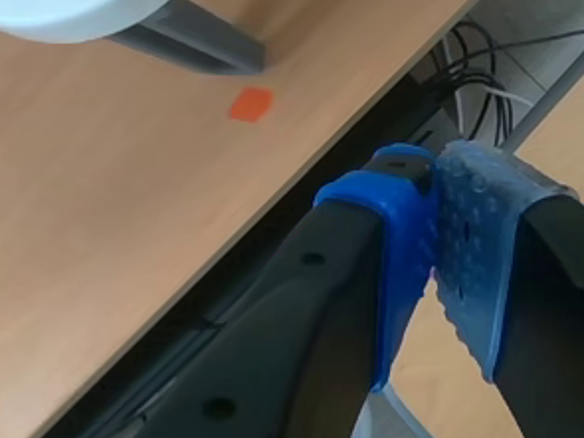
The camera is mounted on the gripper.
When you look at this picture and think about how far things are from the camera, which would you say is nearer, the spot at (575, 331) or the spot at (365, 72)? the spot at (575, 331)
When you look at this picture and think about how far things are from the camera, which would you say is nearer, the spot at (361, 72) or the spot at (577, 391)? the spot at (577, 391)
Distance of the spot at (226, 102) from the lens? 47.1 cm
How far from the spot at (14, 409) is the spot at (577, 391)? 48.0 cm
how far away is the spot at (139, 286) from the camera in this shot 49.0 cm
